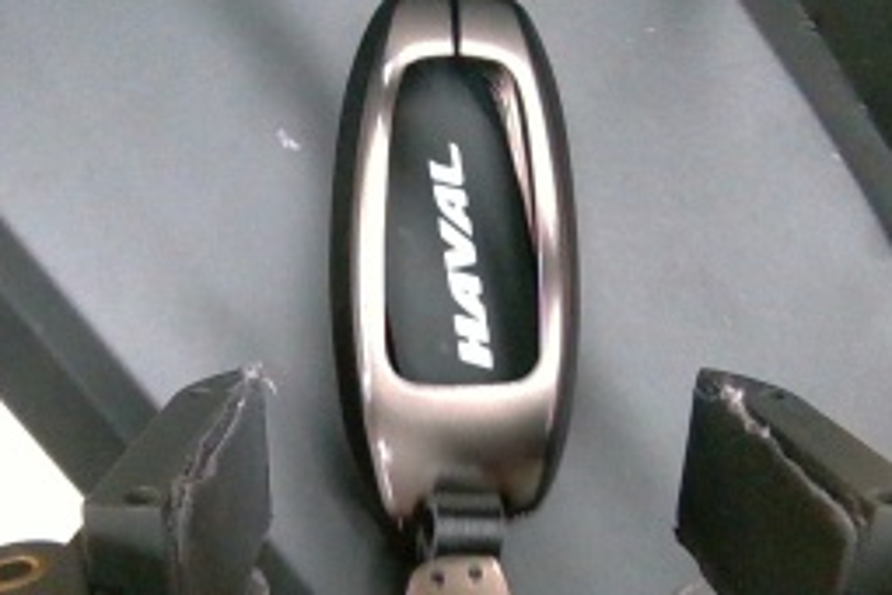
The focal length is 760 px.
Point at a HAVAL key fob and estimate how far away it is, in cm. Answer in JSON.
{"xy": [456, 215], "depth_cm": 12.3}
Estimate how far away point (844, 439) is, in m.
0.082
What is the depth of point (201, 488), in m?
0.077
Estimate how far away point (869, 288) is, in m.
0.150
